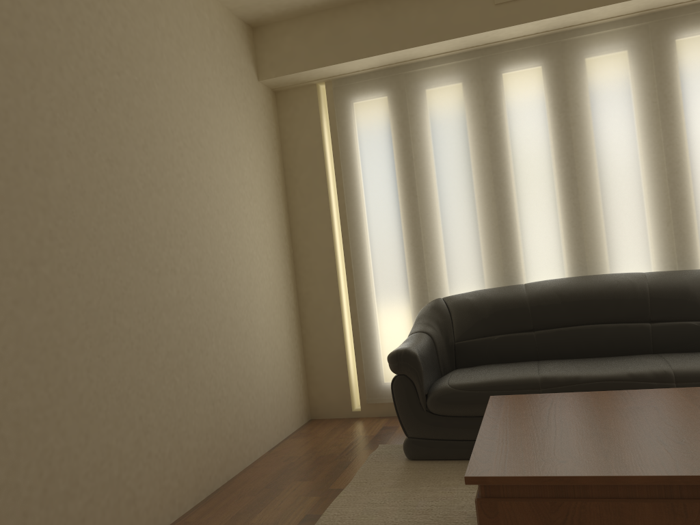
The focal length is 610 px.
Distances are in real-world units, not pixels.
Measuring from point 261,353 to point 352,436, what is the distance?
2.76ft

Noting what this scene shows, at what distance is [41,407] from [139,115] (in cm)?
151

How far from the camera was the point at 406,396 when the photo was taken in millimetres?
3462

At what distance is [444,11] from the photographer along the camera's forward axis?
4095mm

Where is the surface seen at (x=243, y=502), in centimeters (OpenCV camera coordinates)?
(-55, 124, 312)

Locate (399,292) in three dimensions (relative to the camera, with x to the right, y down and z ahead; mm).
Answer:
(369, 221, 4511)

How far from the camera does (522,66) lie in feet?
13.9

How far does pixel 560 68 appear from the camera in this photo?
415 cm

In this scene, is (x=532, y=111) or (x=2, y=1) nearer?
(x=2, y=1)

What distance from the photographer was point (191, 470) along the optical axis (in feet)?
10.3

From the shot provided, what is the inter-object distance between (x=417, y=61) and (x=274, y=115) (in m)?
1.17

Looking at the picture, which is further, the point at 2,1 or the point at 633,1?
the point at 633,1

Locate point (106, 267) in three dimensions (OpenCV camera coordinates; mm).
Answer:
(-1086, 23, 2702)

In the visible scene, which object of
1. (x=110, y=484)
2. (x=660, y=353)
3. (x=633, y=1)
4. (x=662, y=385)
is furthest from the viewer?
(x=633, y=1)

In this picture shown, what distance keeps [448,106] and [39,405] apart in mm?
3272

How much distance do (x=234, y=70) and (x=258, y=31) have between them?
0.54m

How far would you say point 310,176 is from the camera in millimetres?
4719

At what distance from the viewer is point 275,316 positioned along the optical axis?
14.2 feet

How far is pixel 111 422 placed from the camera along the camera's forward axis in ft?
8.61

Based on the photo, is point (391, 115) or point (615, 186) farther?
point (391, 115)

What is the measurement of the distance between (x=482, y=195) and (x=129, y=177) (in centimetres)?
244

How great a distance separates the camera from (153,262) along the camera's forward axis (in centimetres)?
304

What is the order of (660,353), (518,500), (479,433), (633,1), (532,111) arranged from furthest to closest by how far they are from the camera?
(532,111) → (633,1) → (660,353) → (479,433) → (518,500)
